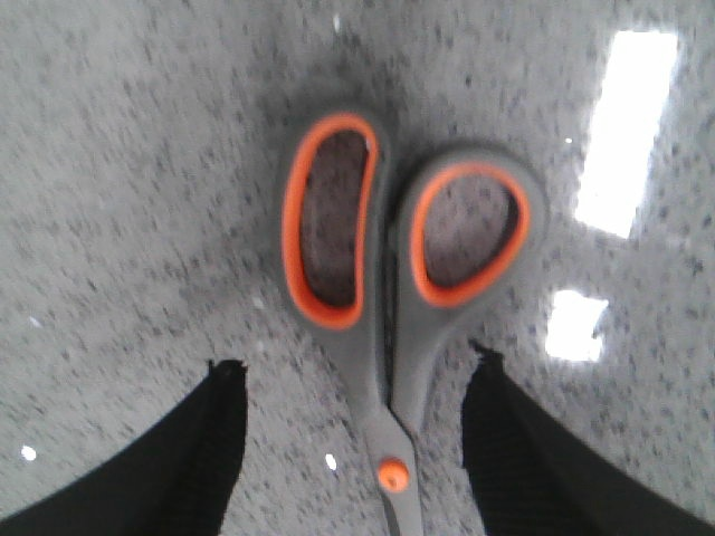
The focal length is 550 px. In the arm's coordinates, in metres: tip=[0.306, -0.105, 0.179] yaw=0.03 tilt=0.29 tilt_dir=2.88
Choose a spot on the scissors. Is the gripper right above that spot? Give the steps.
Scissors: pixel (398, 298)
Spot straight below the gripper: (402, 309)
Gap right in the image ≈ -0.002 m
Gap up in the image ≈ 0.002 m
Image right, in the arm's axes = (cos(yaw), sin(yaw)) = (cos(0.03), sin(0.03)) = (1.000, 0.030)
Image up, in the arm's axes = (-sin(yaw), cos(yaw)) = (-0.030, 1.000)
Move = gap right × image right + gap up × image up = -0.002 × (1.000, 0.030) + 0.002 × (-0.030, 1.000) = (-0.002, 0.002) m
Goal = tip + move = (0.306, -0.105) + (-0.002, 0.002) = (0.304, -0.103) m
Length of the move = √((-0.002)² + 0.002²) = 0.003 m
Lined up (within 0.02 m)? 0.003 < 0.02, so yes
